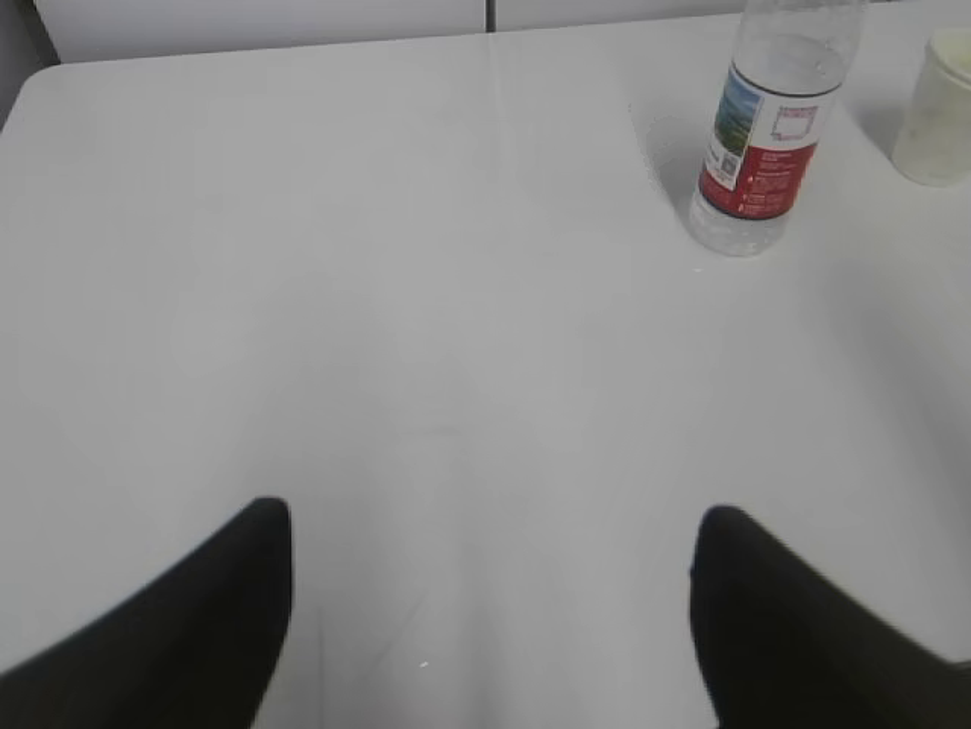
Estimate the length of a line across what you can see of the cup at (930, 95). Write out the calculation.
Actual size ~ 9.9 cm
Endpoints: (930, 38), (930, 186)
Size in pixels = 186 - 38 = 148 px
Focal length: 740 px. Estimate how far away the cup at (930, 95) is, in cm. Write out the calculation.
Depth = focal length * actual size / size in pixels = 740 * 9.9 / 148 = 49.5 cm
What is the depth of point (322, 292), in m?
0.464
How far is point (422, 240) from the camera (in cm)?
49.5
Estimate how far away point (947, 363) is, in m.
0.426
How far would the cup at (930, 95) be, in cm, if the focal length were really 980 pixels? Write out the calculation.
Depth = focal length * actual size / size in pixels = 980 * 9.9 / 148 = 65.6 cm
